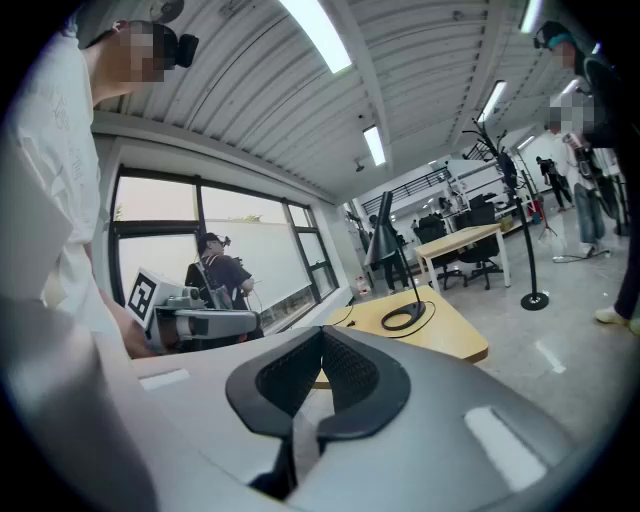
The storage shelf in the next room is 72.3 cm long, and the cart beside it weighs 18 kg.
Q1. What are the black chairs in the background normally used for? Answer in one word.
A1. Sitting

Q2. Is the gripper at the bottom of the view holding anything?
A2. No, the gripper doesn't appear to be holding anything.

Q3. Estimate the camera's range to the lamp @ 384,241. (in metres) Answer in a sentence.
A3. The z-distance from the camera to the lamp @ 384,241 is 0.53 meters.

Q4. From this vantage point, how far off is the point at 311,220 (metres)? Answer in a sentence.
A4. The image puts the point at 311,220 at a depth of 3.72 meters.

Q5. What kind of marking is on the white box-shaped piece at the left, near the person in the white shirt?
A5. It has a black and white square pattern that looks like a printed tracking marker.

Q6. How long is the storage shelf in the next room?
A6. The storage shelf in the next room is 72.3 cm long.

